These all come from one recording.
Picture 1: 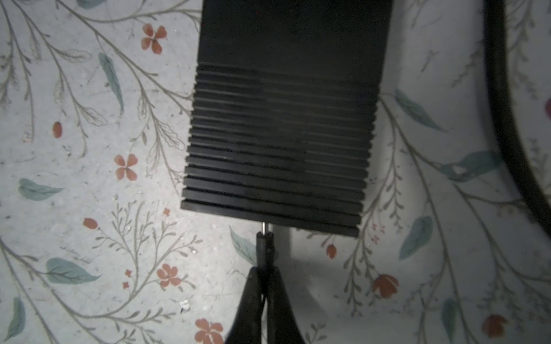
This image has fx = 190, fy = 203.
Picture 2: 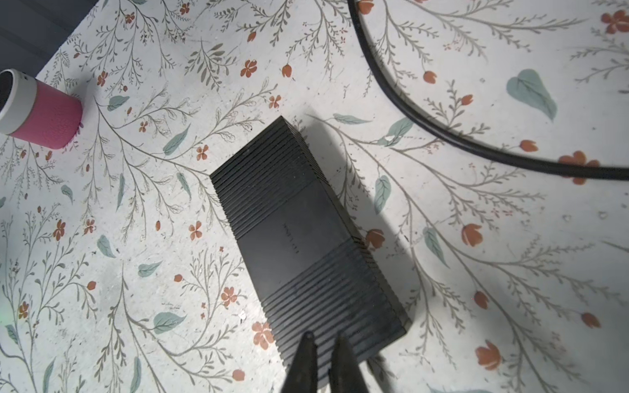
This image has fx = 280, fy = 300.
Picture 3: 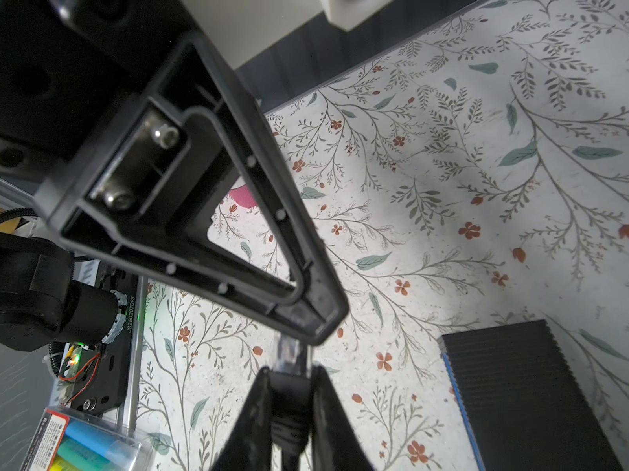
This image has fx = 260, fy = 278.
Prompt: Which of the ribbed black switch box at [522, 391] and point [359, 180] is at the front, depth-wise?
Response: The ribbed black switch box at [522, 391].

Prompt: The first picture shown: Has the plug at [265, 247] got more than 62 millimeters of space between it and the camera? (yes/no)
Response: Yes.

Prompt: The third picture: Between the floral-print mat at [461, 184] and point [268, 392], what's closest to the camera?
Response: Point [268, 392].

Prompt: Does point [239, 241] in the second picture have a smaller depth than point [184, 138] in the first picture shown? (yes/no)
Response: No.

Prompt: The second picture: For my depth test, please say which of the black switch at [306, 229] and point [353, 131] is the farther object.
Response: Point [353, 131].

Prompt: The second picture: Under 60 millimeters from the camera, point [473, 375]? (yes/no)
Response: No.

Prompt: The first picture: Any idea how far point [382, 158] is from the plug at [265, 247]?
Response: 68 millimeters.

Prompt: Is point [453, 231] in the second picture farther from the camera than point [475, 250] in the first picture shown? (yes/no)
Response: Yes.

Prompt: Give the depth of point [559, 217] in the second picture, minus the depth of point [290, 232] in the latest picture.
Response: 62 millimeters.

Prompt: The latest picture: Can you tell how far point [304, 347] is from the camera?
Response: 85 millimeters.

